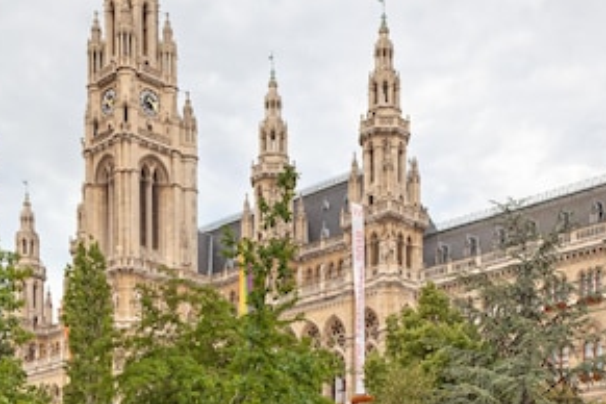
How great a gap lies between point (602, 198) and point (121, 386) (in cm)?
3404

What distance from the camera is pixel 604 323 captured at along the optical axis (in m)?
50.4

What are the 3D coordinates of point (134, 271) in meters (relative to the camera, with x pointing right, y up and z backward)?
(-12.43, -5.18, -74.99)

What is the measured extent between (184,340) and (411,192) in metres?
33.8

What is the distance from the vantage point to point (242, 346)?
13.1 metres

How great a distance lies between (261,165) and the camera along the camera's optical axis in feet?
237

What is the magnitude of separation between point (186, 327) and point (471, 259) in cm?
3148

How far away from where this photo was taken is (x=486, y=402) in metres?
29.1

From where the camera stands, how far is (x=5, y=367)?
2141 centimetres

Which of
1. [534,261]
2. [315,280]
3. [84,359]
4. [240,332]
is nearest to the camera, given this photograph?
[240,332]

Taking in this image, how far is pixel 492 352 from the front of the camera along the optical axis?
31.2 meters

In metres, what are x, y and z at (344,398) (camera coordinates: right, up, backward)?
(2.63, -12.35, -62.72)

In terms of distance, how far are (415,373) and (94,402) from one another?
41.1 ft

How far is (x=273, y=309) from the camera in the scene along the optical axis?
1439 cm

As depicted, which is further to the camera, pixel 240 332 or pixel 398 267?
pixel 398 267

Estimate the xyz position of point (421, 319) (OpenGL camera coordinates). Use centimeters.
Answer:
(476, -472, -3997)

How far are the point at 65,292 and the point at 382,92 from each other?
27.5 meters

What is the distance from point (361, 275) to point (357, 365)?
4963 mm

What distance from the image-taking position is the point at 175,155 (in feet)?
265

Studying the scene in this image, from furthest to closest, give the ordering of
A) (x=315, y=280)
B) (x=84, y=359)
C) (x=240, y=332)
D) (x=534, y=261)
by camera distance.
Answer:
(x=315, y=280), (x=84, y=359), (x=534, y=261), (x=240, y=332)

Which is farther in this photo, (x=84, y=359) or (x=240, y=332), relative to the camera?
(x=84, y=359)

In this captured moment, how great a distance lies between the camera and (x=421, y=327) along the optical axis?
38.0 meters

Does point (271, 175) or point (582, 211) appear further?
point (271, 175)
